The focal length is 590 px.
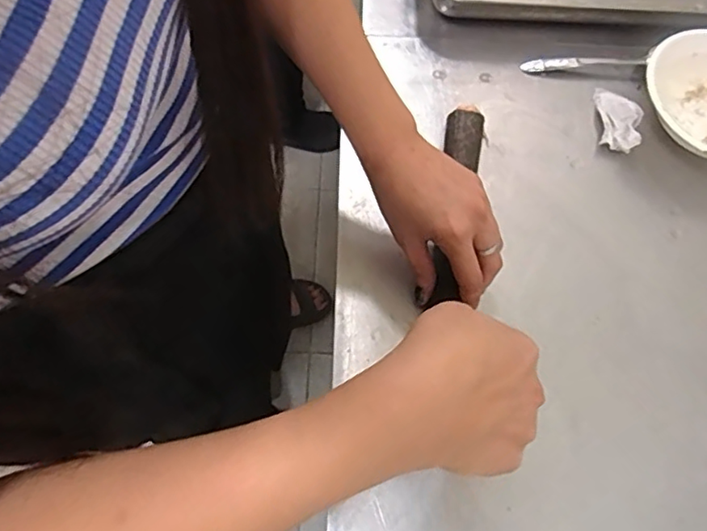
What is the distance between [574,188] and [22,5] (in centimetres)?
46.7

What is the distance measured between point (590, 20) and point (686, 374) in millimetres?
356

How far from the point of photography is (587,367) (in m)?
0.45

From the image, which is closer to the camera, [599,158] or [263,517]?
[263,517]

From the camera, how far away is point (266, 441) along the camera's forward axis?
0.25m

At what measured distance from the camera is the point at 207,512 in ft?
0.79

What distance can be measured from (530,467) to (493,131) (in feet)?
0.93

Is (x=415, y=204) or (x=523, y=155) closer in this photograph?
(x=415, y=204)

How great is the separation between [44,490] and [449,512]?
0.869 ft

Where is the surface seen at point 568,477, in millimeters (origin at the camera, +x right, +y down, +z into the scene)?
(150, 145, 427)

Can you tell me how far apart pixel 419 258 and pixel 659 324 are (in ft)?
0.67

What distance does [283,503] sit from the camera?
24.5cm

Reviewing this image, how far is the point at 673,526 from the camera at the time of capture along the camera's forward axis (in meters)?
0.42

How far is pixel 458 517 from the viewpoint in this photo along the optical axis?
0.41 metres

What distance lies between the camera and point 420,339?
0.909 ft

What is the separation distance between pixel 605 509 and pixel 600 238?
0.679 ft

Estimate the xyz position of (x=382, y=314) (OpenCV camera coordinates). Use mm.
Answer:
(23, 37, 466)

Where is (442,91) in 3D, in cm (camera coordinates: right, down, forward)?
(8.5, -16.6, 54.4)

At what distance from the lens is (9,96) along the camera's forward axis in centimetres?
14.4

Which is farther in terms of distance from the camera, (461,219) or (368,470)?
(461,219)

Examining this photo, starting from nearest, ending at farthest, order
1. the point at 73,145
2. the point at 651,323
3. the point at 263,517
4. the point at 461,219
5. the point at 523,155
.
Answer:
the point at 73,145, the point at 263,517, the point at 461,219, the point at 651,323, the point at 523,155

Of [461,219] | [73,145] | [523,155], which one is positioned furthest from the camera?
[523,155]

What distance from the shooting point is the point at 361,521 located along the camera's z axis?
1.344 ft
